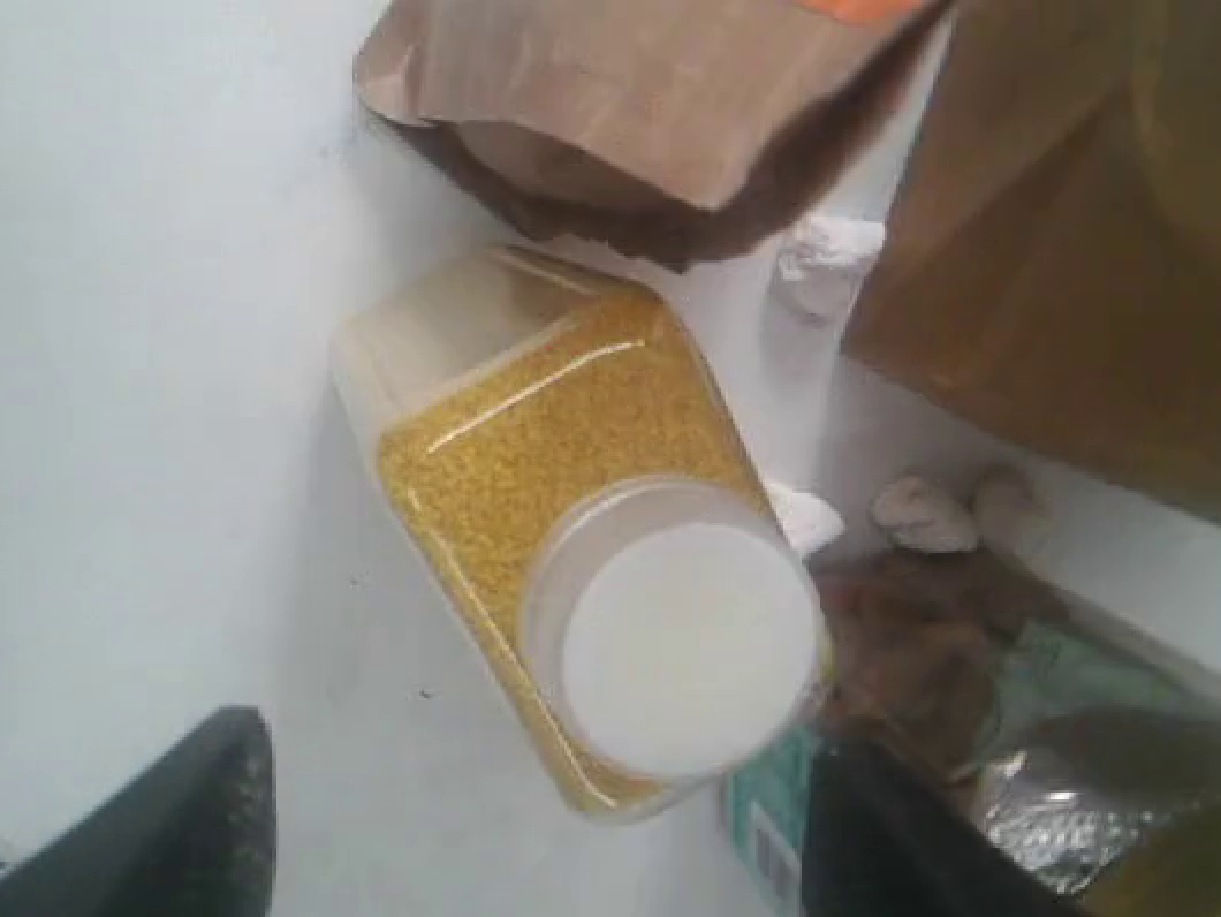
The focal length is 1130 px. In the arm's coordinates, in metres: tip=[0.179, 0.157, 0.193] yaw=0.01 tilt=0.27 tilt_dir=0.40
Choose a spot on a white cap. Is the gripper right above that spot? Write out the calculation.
White cap: at (687, 643)
Going straight down, the gripper lands at: (450, 621)
Offset right in the picture ≈ 0.026 m
Offset up in the picture ≈ 0.006 m
Picture right, in the arm's axes = (cos(yaw), sin(yaw)) = (cos(0.01), sin(0.01)) = (1.000, 0.010)
Picture up, in the arm's axes = (-sin(yaw), cos(yaw)) = (-0.010, 1.000)
Move = offset right * picture right + offset up * picture up = 0.026 * (1.000, 0.010) + 0.006 * (-0.010, 1.000) = (0.026, 0.006) m
New position = tip + move = (0.179, 0.157) + (0.026, 0.006) = (0.205, 0.163) m
Distance to move = sqrt(0.026^2 + 0.006^2) = 0.027 m
Lined up (within 0.02 m)? 0.027 >= 0.02, so no
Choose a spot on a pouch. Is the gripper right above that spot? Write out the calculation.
Pouch: at (623, 114)
Going straight down, the gripper lands at: (450, 621)
Offset right in the picture ≈ 0.022 m
Offset up in the picture ≈ 0.073 m
Picture right, in the arm's axes = (cos(yaw), sin(yaw)) = (cos(0.01), sin(0.01)) = (1.000, 0.010)
Picture up, in the arm's axes = (-sin(yaw), cos(yaw)) = (-0.010, 1.000)
Move = offset right * picture right + offset up * picture up = 0.022 * (1.000, 0.010) + 0.073 * (-0.010, 1.000) = (0.021, 0.073) m
New position = tip + move = (0.179, 0.157) + (0.021, 0.073) = (0.200, 0.230) m
Distance to move = sqrt(0.021^2 + 0.073^2) = 0.076 m
Lined up (within 0.02 m)? 0.076 >= 0.02, so no
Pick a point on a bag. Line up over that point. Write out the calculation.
Bag: at (1104, 254)
Going straight down, the gripper lands at: (450, 621)
Offset right in the picture ≈ 0.146 m
Offset up in the picture ≈ 0.054 m
Picture right, in the arm's axes = (cos(yaw), sin(yaw)) = (cos(0.01), sin(0.01)) = (1.000, 0.010)
Picture up, in the arm's axes = (-sin(yaw), cos(yaw)) = (-0.010, 1.000)
Move = offset right * picture right + offset up * picture up = 0.146 * (1.000, 0.010) + 0.054 * (-0.010, 1.000) = (0.145, 0.055) m
New position = tip + move = (0.179, 0.157) + (0.145, 0.055) = (0.324, 0.212) m
Distance to move = sqrt(0.145^2 + 0.055^2) = 0.155 m
Lined up before the move (within 0.02 m)? 0.155 >= 0.02, so no
